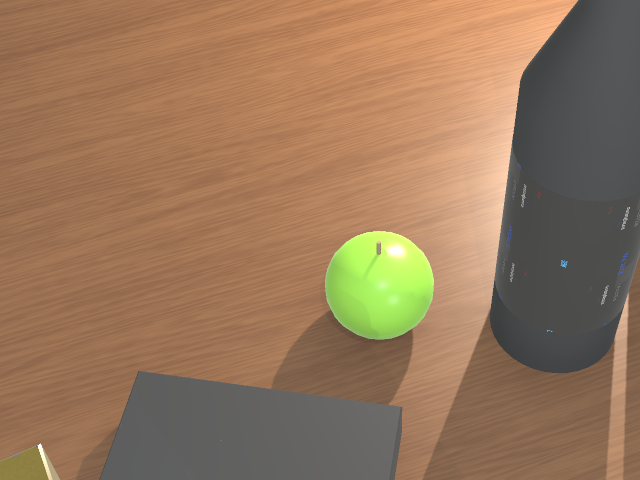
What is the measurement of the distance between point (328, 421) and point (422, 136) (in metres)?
0.261

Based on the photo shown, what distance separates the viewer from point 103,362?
2.010ft

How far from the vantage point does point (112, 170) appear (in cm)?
72.0

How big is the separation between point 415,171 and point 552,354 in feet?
0.601

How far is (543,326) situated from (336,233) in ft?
0.549

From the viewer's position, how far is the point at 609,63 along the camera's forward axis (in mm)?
433

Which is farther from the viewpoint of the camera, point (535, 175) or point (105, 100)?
point (105, 100)

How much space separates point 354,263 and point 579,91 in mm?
184

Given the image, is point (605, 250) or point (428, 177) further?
point (428, 177)

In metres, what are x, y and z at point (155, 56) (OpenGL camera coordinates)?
(-0.132, 0.147, -0.801)

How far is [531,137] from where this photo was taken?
0.473 metres

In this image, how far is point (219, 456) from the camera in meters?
0.534

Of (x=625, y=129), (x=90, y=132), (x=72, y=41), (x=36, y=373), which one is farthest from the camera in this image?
(x=72, y=41)

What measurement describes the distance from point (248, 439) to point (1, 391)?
16.7cm

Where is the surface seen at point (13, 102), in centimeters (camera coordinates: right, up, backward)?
(-23.7, 10.6, -77.4)

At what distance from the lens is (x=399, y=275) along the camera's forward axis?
57.3 cm

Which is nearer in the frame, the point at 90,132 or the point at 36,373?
the point at 36,373

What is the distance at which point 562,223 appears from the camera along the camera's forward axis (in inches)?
19.43

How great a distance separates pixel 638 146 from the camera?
45.0 cm

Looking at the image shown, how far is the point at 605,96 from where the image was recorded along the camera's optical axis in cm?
43.9

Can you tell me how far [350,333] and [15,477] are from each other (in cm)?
37.8

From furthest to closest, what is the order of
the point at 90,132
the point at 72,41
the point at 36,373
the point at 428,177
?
the point at 72,41 > the point at 90,132 > the point at 428,177 > the point at 36,373

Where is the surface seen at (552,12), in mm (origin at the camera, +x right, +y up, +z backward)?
(189, 184, -811)
